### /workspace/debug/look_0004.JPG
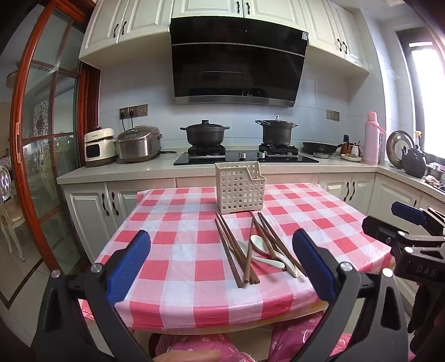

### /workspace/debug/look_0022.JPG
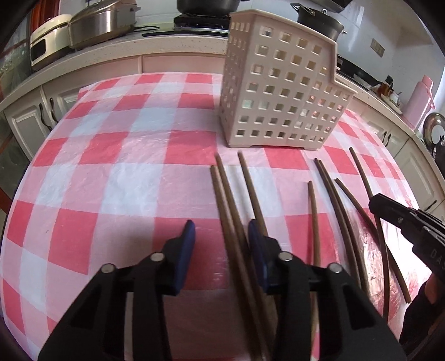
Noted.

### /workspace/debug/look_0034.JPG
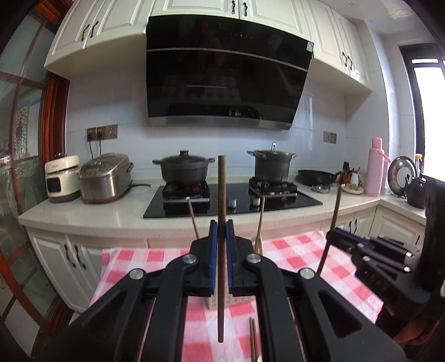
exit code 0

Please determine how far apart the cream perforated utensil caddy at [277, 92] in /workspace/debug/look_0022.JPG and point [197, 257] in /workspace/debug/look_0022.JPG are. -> 16.0 cm.
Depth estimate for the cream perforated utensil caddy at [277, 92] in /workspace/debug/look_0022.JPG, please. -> 14.0 cm.
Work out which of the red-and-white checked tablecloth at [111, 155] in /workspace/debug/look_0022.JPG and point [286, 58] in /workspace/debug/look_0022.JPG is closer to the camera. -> Point [286, 58] in /workspace/debug/look_0022.JPG.
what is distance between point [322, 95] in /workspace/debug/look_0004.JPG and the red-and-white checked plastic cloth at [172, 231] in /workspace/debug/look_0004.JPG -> 165.6 cm.
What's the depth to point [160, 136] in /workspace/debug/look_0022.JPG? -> 19.1 cm.
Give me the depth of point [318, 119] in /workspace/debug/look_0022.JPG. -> 17.1 cm.
